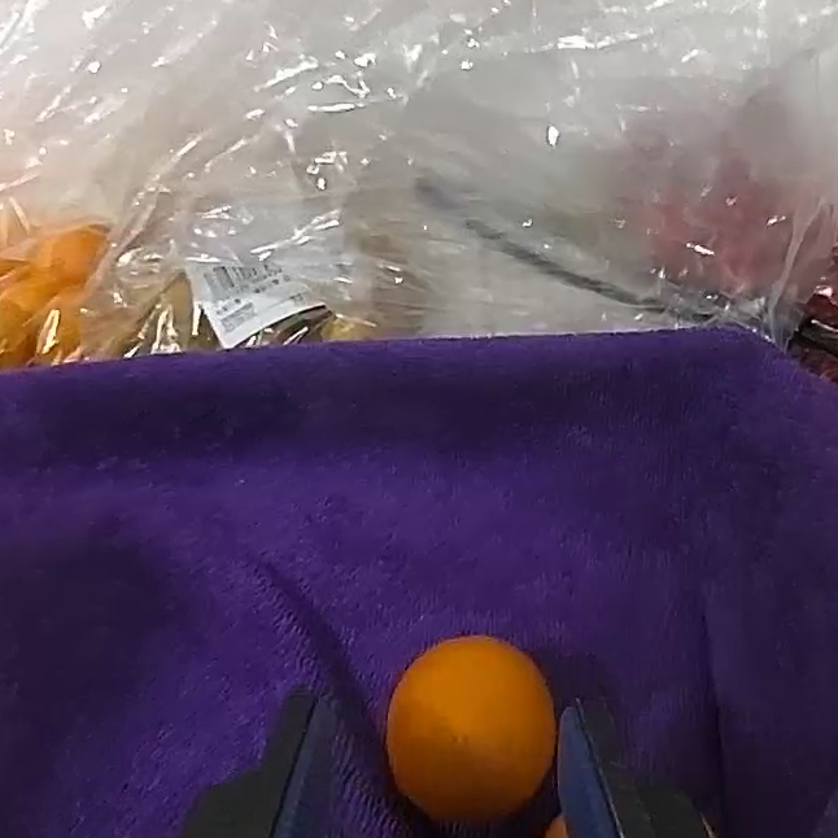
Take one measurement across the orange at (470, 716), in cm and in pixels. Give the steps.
Actual size ≈ 3.5 cm
Opposite edges: (470, 636), (470, 824)
Apparent size = 824 - 636 = 188 px
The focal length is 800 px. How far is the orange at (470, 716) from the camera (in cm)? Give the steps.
Depth = focal length · actual size / apparent size = 800 · 3.5 / 188 = 14.9 cm
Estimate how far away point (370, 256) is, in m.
0.219
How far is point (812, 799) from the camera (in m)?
0.123
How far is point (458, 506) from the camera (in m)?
0.202
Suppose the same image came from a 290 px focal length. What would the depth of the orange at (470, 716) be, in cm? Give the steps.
Depth = focal length · actual size / apparent size = 290 · 3.5 / 188 = 5.4 cm
